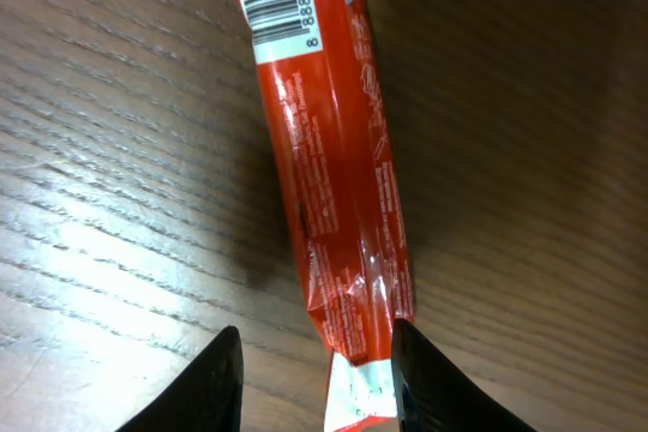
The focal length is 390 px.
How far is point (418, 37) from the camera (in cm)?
9.8
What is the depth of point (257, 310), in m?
0.115
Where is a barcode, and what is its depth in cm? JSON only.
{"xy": [282, 19], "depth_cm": 8.3}
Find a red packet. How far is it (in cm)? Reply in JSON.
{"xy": [312, 37], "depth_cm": 8.4}
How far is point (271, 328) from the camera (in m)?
0.118
